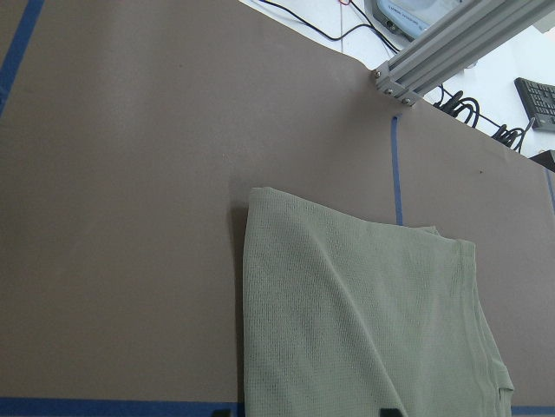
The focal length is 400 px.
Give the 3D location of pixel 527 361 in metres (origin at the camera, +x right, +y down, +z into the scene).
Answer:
(0.322, 0.194, 0.517)

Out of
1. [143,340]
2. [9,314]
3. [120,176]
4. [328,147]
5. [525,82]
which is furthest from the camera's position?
[525,82]

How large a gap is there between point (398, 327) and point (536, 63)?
45.85 inches

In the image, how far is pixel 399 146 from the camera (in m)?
0.51

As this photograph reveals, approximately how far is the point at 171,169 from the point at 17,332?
0.514 feet

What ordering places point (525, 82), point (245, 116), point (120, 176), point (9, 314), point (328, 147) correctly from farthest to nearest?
1. point (525, 82)
2. point (328, 147)
3. point (245, 116)
4. point (120, 176)
5. point (9, 314)

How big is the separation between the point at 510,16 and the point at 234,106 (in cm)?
29.3

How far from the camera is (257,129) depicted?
397mm

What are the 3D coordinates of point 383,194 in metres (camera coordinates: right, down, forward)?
(0.123, -0.019, 0.469)

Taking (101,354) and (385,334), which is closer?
(101,354)

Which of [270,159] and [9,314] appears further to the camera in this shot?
[270,159]

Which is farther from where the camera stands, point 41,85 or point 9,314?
point 41,85

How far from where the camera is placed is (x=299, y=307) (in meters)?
0.36

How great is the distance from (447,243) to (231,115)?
1.018ft

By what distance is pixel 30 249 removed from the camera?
262 millimetres

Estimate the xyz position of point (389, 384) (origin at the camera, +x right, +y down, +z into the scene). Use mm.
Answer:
(105, 163, 380)

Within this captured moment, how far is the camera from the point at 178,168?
0.34 meters

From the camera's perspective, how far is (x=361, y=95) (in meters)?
0.50

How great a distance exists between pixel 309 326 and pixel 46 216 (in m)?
0.22

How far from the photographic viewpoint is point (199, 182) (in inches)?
13.55

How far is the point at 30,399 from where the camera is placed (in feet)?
0.78

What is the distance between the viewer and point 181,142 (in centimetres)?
34.7

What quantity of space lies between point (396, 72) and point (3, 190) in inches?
16.76
